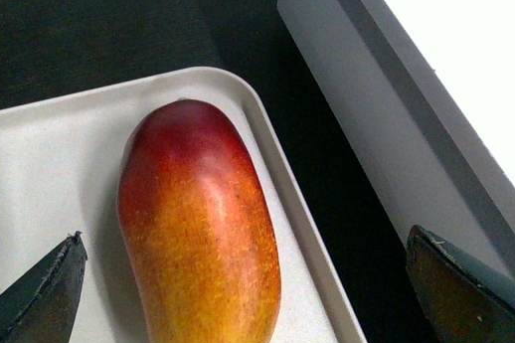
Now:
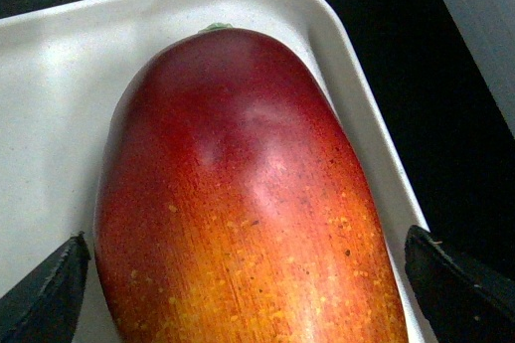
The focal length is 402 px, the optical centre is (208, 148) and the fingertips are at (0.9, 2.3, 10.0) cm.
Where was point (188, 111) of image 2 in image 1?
[166, 137]
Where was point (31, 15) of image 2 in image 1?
[74, 95]
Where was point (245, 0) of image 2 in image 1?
[201, 84]
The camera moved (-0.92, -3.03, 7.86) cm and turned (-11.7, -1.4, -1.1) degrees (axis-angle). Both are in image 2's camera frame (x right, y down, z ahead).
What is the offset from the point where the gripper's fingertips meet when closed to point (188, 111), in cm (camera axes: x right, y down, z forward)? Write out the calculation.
Same point in image 1: (166, 137)
Lens distortion: small
With the camera's turn undone = (166, 137) rotated by (11.7, 1.4, 1.1) degrees = (176, 53)
Shift in y = 53 − 111 = -58 px
Pixels from centre = 53 − 148 = -95 px
Depth = (focal length × move down − pixels from centre × move ahead) / shift = (402 × (-3.03) − (-95) × 7.86) / (-58) = (-1218.06 − (-746.7)) / (-58) = -471.36 / (-58) = 8.1 cm
Right of the camera = (x − centre x) × depth / focal length = (188 − 208) × 8.1 / 402 = -0.4 cm
Down from the camera = (y − centre y) × depth / focal length = (111 − 148) × 8.1 / 402 = -0.7 cm
From the fingertips = (right, down, depth) − fingertips = (-0.4, -0.7, 8.1) − (0.9, 2.3, 10.0) = (-1.3, -3.0, -1.9) cm
Between the fingers? no
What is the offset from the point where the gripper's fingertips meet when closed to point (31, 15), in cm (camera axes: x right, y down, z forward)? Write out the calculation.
Same point in image 1: (74, 95)
Lens distortion: small
With the camera's turn undone = (74, 95) rotated by (11.7, 1.4, 1.1) degrees = (80, 6)
Shift in x = 80 − 31 = 49 px
Pixels from centre = 80 − 208 = -128 px
Depth = (focal length × move right − pixels from centre × move ahead) / shift = (402 × (-0.92) − (-128) × 7.86) / 49 = (-369.84 − (-1006.08)) / 49 = 636.24 / 49 = 13.0 cm
Right of the camera = (x − centre x) × depth / focal length = (31 − 208) × 13.0 / 402 = -5.7 cm
Down from the camera = (y − centre y) × depth / focal length = (15 − 148) × 13.0 / 402 = -4.3 cm
From the fingertips = (right, down, depth) − fingertips = (-5.7, -4.3, 13.0) − (0.9, 2.3, 10.0) = (-6.6, -6.6, 3.0) cm
Between the fingers? no
